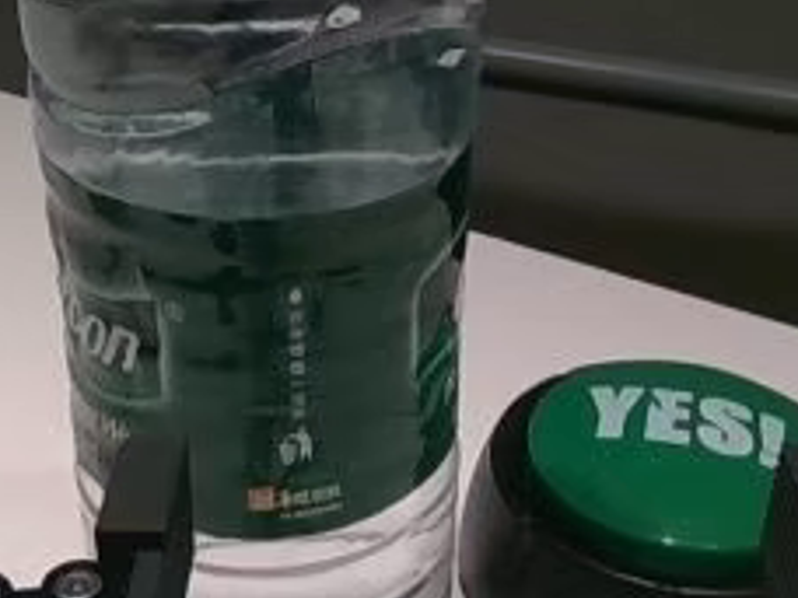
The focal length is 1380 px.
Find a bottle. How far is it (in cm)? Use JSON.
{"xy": [260, 120], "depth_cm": 16.1}
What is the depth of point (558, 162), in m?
0.81
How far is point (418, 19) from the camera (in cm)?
16.3
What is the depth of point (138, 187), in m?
0.17
